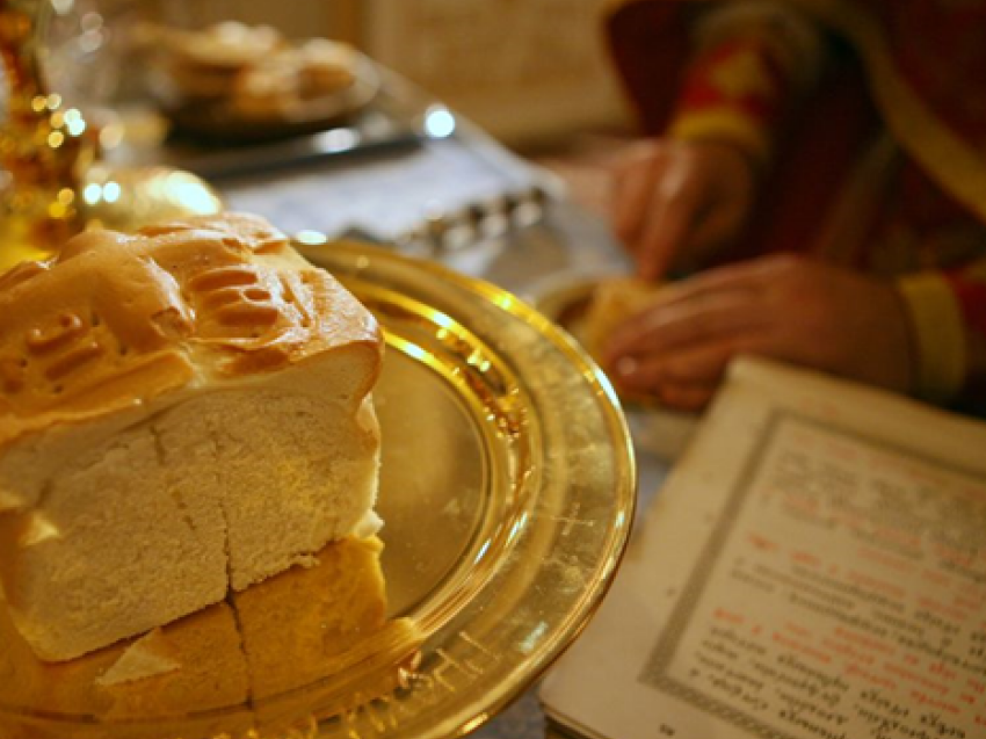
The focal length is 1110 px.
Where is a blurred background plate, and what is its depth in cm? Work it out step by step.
Pixel: (270, 124)
Edge pixels: (173, 122), (376, 98)
Apparent span = √((376 - 173)² + (122 - 98)²) = 204 px
Real span ≈ 14.0 cm
Distance from the camera = focal length · real span / apparent span = 1110 · 14.0 / 204 = 76.2 cm
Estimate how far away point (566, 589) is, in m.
0.314
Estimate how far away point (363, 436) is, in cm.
34.9
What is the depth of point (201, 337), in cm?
32.3
